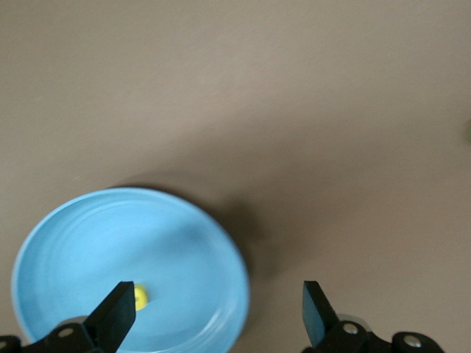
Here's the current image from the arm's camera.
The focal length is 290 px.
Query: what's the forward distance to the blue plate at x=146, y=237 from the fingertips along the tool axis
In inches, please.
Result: 3.5 inches.
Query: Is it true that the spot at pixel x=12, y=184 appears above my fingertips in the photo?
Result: Yes.
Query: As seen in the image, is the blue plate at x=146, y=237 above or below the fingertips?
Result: Above.
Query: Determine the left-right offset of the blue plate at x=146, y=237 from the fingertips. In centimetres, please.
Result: Left 7.1 centimetres.
